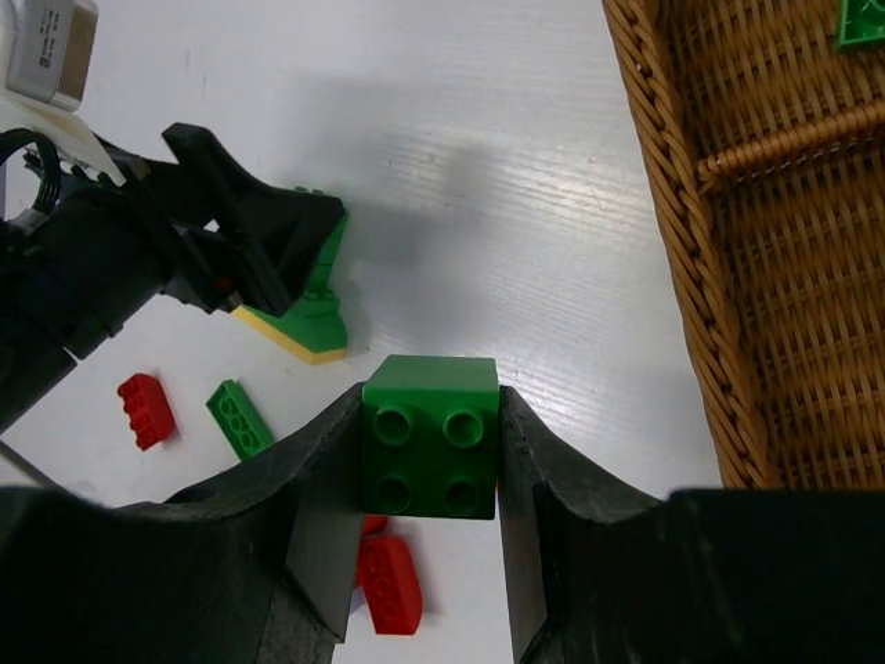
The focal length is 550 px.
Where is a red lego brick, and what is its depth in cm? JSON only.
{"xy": [143, 394], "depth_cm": 46.3}
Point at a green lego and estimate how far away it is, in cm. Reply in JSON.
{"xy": [429, 407], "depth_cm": 12.4}
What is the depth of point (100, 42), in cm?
46.9
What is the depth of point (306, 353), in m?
0.353
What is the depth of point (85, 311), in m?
0.222
